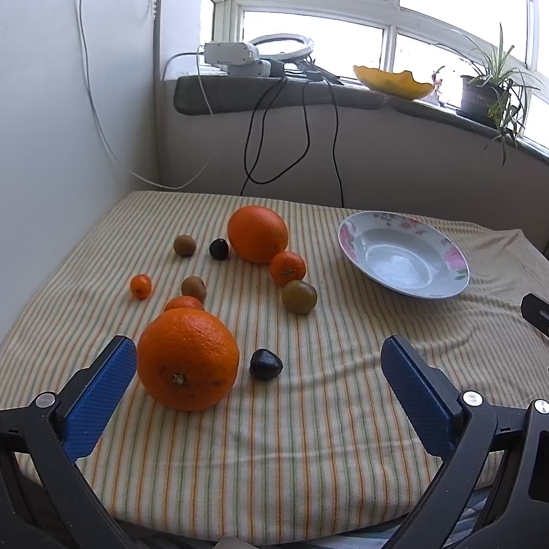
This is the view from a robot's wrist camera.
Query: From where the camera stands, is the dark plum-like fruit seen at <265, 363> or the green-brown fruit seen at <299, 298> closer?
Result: The dark plum-like fruit is closer.
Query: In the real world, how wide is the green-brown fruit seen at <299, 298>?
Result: Maybe 34 mm.
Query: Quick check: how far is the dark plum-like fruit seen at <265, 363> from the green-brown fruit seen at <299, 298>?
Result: approx 79 mm
